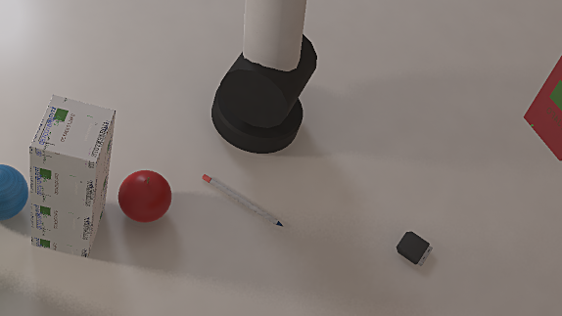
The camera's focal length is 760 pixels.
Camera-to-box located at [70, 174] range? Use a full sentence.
From the lens, the box located at [70, 174] is about 79.0 cm away.
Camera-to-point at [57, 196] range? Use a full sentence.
From the lens, the point at [57, 196] is about 82.4 cm away.
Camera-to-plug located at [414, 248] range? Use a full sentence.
From the lens, the plug located at [414, 248] is about 102.7 cm away.
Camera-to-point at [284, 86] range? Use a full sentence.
From the lens, the point at [284, 86] is about 97.9 cm away.
